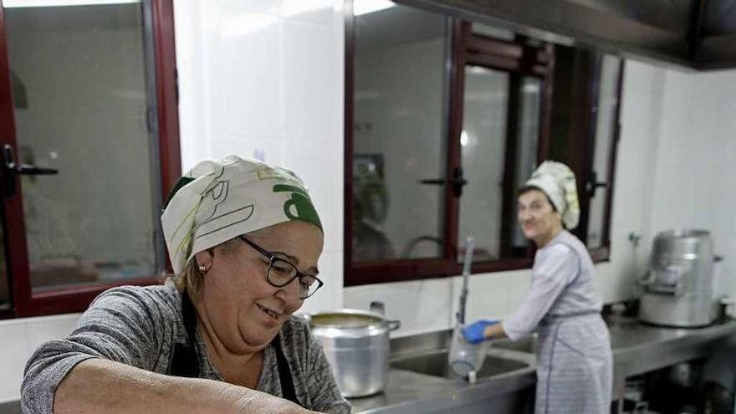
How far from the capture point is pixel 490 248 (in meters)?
2.76

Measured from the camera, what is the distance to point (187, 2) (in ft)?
5.11

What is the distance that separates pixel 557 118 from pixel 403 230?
1038 millimetres

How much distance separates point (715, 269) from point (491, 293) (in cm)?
137

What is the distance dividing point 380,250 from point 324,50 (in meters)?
0.98

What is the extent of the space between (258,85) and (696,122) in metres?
2.74

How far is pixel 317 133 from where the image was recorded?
178 centimetres

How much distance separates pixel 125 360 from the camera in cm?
69

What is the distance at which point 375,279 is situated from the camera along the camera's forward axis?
6.98 feet

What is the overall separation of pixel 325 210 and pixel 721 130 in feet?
8.36

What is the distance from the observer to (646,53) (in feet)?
3.10

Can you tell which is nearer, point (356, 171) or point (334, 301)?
point (334, 301)

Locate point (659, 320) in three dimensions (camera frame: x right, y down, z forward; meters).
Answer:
(1.49, 0.58, 2.78)

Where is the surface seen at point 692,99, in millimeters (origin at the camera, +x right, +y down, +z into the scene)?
(1903, -633, 3203)

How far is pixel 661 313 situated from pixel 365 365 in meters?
1.89

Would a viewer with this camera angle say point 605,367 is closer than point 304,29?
No

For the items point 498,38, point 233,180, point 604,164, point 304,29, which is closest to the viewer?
point 233,180

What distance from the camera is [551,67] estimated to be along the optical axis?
8.86 feet

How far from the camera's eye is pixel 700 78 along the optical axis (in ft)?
10.4

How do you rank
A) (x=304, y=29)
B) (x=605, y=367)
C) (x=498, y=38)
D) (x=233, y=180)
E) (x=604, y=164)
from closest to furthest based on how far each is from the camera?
(x=233, y=180)
(x=304, y=29)
(x=605, y=367)
(x=498, y=38)
(x=604, y=164)

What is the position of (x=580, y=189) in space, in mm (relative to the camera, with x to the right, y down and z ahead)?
(1158, -96, 2969)

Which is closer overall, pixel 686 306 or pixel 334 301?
pixel 334 301

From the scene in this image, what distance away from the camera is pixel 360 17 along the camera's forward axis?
2.16 m
